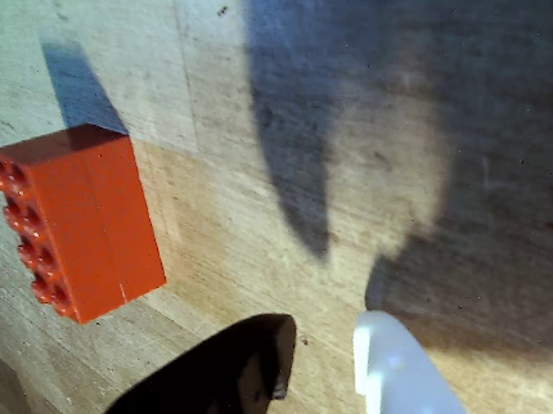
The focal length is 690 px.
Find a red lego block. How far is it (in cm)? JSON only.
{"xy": [70, 183], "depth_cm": 14.2}
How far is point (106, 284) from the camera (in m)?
0.16
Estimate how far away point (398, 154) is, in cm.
10.2
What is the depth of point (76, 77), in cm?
15.4
